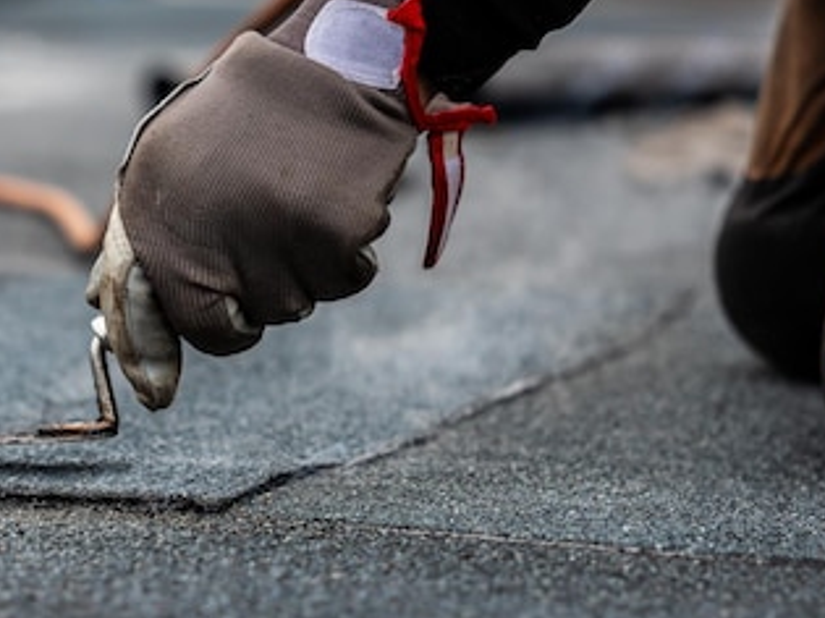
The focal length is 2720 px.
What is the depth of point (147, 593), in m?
1.000
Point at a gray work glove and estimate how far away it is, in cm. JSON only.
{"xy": [271, 181], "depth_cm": 103.2}
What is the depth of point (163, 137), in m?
1.042
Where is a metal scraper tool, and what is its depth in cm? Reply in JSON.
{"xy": [6, 438], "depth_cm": 114.5}
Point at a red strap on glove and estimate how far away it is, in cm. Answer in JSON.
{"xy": [433, 124], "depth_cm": 105.8}
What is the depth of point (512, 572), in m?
1.023
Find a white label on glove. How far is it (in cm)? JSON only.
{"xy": [357, 43], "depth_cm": 104.4}
